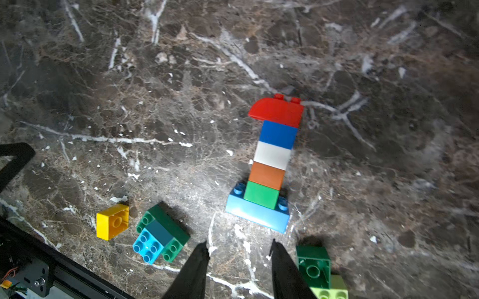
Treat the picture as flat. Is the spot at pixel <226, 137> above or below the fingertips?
above

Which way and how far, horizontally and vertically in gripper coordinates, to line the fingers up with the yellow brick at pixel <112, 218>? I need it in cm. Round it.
left by 17 centimeters, then down by 8 centimeters

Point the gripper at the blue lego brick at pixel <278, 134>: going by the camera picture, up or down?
up

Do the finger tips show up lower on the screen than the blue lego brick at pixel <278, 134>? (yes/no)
yes

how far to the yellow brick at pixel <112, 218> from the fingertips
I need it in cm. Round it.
about 21 centimeters

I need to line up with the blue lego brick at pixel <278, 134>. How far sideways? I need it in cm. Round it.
right by 4 centimeters

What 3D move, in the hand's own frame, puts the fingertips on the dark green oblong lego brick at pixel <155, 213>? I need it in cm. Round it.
left by 11 centimeters, then down by 8 centimeters, then forward by 10 centimeters

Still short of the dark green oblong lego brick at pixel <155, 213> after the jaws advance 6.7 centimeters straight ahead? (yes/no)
yes

